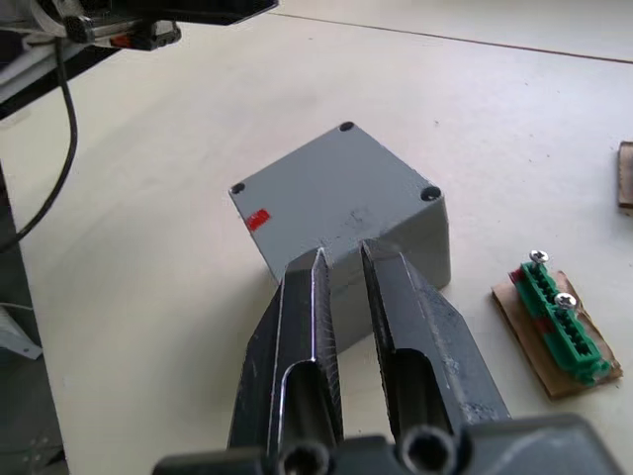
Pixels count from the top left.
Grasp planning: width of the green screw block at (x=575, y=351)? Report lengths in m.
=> About 0.014 m
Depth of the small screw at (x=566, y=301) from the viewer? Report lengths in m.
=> About 0.144 m
